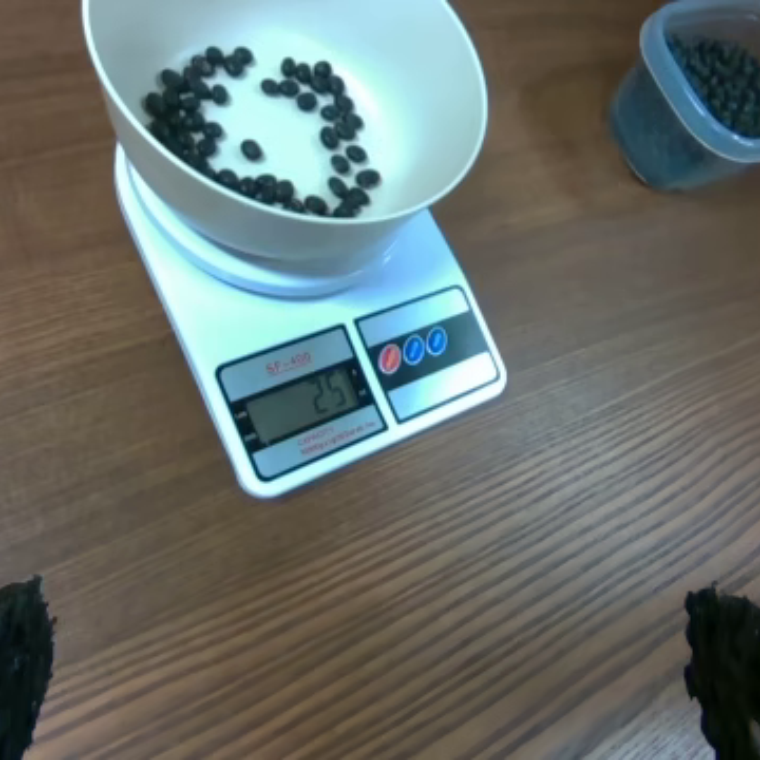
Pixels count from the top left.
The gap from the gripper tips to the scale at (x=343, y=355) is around 23.8 centimeters.
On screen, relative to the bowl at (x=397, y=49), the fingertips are lower.
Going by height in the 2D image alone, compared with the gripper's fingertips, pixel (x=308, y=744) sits lower.
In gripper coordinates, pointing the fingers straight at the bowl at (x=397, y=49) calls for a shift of 0.7 centimeters right and 7.1 centimeters up.
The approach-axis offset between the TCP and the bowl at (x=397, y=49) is 30.2 centimeters.
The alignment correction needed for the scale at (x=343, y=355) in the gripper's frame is 1.9 centimeters left and 6.1 centimeters down.
